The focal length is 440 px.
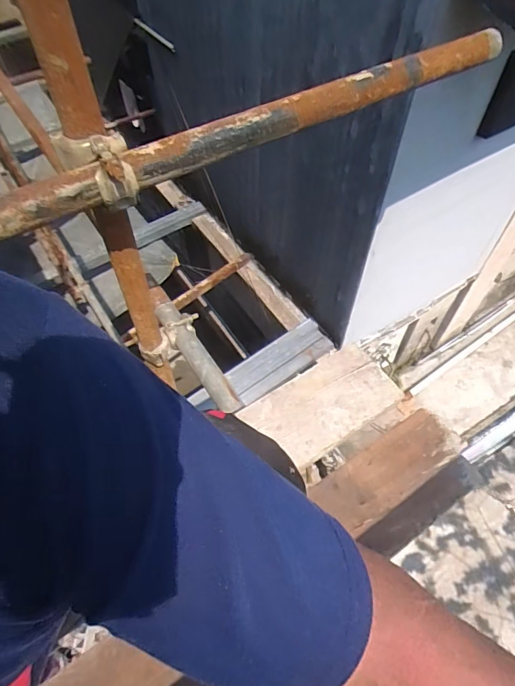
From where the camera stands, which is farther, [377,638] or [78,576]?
[377,638]

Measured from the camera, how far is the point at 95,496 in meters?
0.139

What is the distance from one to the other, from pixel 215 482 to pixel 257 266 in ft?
9.155

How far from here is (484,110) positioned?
1.653m

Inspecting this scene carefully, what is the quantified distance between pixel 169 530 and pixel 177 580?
22mm

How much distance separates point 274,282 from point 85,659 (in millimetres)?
2440

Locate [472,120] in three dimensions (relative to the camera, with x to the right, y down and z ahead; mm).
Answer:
(813, -843, 1652)

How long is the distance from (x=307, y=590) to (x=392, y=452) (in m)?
0.607

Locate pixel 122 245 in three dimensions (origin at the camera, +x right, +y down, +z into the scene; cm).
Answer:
(-21.1, -15.3, 68.2)

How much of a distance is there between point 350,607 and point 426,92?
1569mm

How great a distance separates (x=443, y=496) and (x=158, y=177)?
2.120 ft

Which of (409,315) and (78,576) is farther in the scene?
(409,315)

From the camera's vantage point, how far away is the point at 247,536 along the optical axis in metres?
0.180

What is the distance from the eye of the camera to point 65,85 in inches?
18.95

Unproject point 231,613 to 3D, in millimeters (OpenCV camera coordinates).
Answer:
(-10, 107, 172)

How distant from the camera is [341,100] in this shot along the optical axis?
623 millimetres

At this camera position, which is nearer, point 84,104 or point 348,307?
point 84,104

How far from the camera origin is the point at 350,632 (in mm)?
197

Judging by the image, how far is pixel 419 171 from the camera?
1.696 metres

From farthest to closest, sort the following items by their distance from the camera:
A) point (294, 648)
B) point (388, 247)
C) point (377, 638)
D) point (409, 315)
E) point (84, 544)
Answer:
1. point (409, 315)
2. point (388, 247)
3. point (377, 638)
4. point (294, 648)
5. point (84, 544)

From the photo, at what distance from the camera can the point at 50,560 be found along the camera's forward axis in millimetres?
138

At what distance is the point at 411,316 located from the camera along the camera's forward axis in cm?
280.1

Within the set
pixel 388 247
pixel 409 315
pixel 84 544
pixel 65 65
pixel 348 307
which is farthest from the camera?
pixel 409 315
